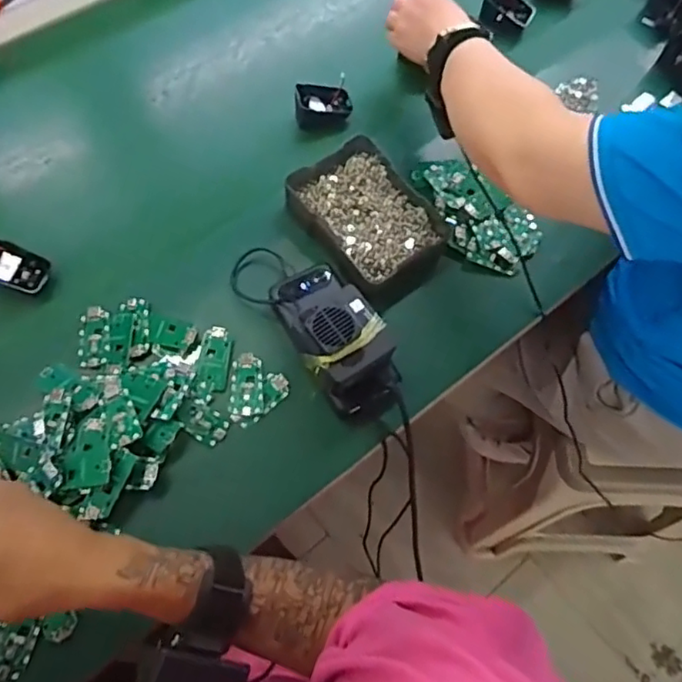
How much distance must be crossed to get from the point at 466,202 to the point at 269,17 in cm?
42.9

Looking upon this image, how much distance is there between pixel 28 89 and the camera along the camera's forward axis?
2.479ft

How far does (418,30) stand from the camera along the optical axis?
0.647 meters

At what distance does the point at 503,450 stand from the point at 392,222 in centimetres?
59.5

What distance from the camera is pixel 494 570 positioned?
122.1 cm

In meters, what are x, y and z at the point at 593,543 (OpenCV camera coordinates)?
(0.517, 0.413, 1.227)

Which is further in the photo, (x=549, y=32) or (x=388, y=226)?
(x=549, y=32)

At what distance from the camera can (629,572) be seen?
1.288 meters

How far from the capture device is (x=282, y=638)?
1.359ft

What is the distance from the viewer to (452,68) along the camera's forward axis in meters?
0.595

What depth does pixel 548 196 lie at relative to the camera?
0.517 metres

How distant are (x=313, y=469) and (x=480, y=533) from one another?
727 mm

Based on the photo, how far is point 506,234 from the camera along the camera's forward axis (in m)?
0.676

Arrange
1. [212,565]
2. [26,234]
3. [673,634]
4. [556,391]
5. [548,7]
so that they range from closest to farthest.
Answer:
[212,565] < [26,234] < [556,391] < [548,7] < [673,634]

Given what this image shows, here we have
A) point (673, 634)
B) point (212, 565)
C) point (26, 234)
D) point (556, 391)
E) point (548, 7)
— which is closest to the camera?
point (212, 565)

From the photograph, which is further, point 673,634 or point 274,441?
point 673,634

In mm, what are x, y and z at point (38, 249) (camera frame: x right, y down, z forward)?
(-326, -98, 647)

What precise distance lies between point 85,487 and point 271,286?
262mm

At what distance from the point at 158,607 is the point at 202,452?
0.704 ft

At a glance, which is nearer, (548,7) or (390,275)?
(390,275)

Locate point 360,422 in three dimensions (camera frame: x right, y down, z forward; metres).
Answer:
(0.019, 0.079, 0.587)

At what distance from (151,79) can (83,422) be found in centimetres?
51.4

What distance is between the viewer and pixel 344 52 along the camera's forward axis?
34.02 inches
